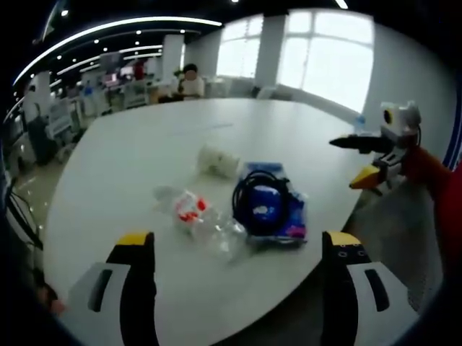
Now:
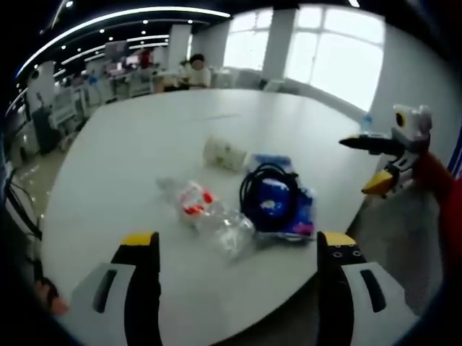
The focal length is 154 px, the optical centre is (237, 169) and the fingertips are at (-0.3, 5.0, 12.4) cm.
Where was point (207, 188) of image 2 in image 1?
[201, 196]
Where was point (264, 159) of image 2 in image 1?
[256, 166]
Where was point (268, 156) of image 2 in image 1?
[259, 163]
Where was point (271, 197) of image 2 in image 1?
[263, 203]
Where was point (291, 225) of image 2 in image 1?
[284, 229]
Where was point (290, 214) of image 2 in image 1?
[282, 218]
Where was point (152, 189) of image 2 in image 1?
[148, 198]
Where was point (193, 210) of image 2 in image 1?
[188, 216]
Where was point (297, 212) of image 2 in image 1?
[289, 216]
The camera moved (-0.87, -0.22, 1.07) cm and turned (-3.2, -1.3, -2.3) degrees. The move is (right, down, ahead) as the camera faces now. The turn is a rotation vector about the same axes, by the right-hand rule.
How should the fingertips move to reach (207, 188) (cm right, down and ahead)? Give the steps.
In image 1: (201, 196)
Lens distortion: small
Corrected for the turn = (201, 196) rotated by (3.2, 1.3, 2.3) degrees = (204, 186)
Disparity in x = 204 − 207 = -3 px, too small to triangulate
Estimated depth ≈ 28.7 cm
Right of the camera = (x − centre x) × depth / focal length = (207 − 237) × 28.7 / 154 = -5.6 cm
Down from the camera = (y − centre y) × depth / focal length = (188 − 169) × 28.7 / 154 = 3.5 cm
Offset = (right, down, depth) − fingertips = (-5.6, 3.5, 28.7) − (-0.3, 5.0, 12.4) = (-5.3, -1.5, 16.3) cm
Between the fingers? no
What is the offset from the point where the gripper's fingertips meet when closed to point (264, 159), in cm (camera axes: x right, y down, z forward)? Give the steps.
In image 1: (256, 166)
Lens distortion: small
Corrected for the turn = (256, 166) rotated by (3.2, 1.3, 2.3) degrees = (260, 158)
Disparity in x = 260 − 264 = -4 px, too small to triangulate
Estimated depth ≈ 34.7 cm
Right of the camera ≈ 6.3 cm
Down from the camera ≈ -2.2 cm
Offset = (right, down, depth) − fingertips = (6.3, -2.2, 34.7) − (-0.3, 5.0, 12.4) = (6.6, -7.2, 22.3) cm
Between the fingers? no
